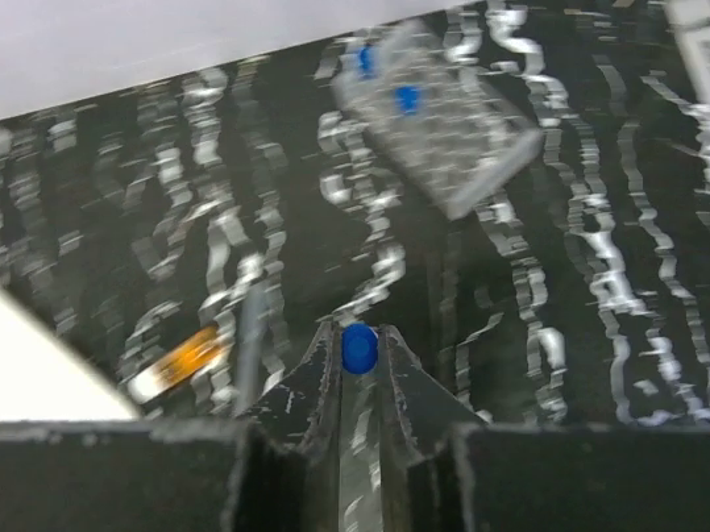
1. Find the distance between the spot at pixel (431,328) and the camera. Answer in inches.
It's 14.3 in away.
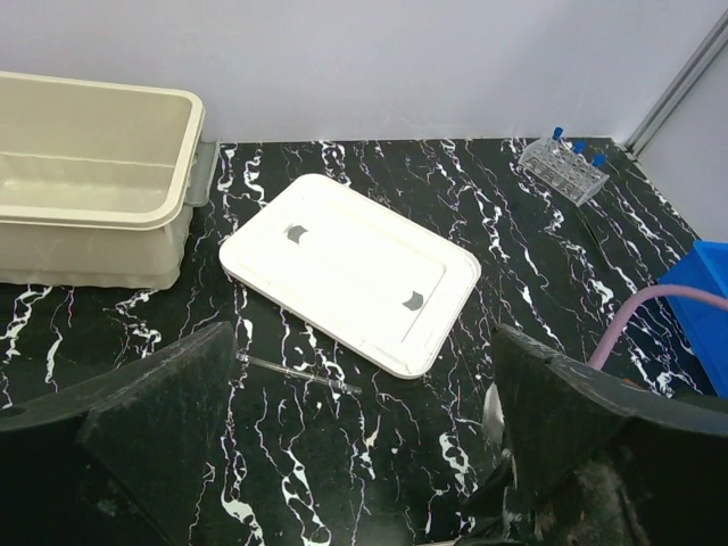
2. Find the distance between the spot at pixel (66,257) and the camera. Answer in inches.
It's 17.7 in away.
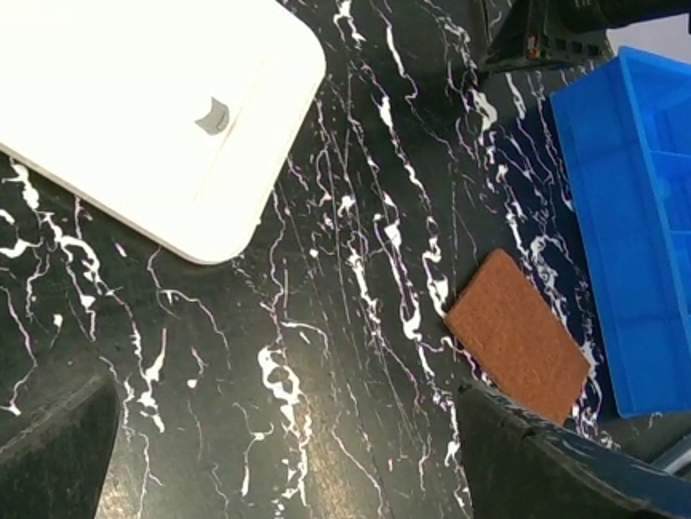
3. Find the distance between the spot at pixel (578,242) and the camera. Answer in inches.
It's 25.5 in away.
